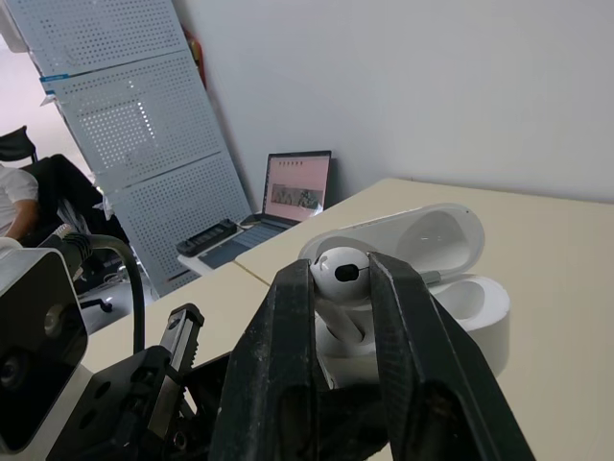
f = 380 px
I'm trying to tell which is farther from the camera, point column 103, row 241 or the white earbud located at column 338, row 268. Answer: point column 103, row 241
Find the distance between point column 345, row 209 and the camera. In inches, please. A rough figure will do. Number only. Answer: 31
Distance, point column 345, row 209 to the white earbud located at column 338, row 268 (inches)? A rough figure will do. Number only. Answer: 27
